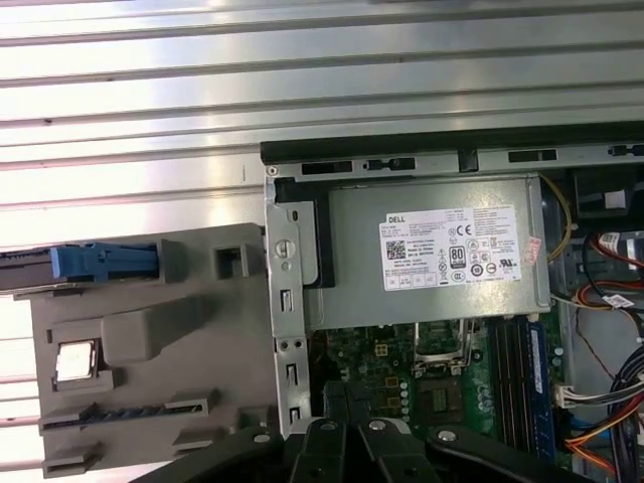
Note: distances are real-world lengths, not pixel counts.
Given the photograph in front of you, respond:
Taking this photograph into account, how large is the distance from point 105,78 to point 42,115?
69 mm

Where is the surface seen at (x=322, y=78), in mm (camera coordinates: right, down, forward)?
(3, -163, 387)

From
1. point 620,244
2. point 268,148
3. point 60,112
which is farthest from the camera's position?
point 60,112

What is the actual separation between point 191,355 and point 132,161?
0.19m

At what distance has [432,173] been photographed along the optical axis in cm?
21.4

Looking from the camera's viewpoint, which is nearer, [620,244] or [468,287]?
[468,287]

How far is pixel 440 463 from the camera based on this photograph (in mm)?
105

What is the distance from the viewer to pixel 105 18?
386 mm

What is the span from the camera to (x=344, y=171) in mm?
212

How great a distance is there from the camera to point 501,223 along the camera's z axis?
0.730 ft

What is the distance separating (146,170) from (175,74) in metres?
0.10

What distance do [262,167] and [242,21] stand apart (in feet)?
0.48

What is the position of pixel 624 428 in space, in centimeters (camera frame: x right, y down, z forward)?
(24.1, 14.4, 31.2)

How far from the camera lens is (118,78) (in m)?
0.38

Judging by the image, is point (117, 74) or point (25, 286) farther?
point (117, 74)

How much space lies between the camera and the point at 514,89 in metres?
0.39

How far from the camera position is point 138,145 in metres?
0.38

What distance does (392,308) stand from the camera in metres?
0.22

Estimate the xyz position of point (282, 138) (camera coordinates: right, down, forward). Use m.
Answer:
(-0.036, -0.104, 0.384)

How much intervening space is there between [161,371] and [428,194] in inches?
11.33

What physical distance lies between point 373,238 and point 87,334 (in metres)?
0.29

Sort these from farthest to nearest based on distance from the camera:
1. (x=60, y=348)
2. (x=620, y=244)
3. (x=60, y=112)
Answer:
(x=60, y=112)
(x=60, y=348)
(x=620, y=244)
